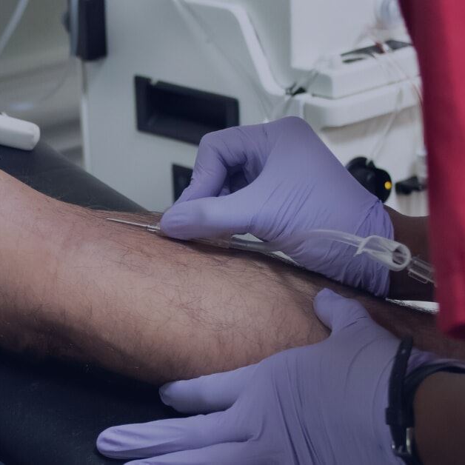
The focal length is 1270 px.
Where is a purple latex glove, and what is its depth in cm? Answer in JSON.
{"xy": [282, 198], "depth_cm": 77.4}
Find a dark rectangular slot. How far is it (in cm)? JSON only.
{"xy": [181, 110], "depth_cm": 115.8}
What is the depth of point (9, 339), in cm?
74.0
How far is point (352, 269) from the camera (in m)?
0.762
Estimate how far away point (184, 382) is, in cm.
69.8
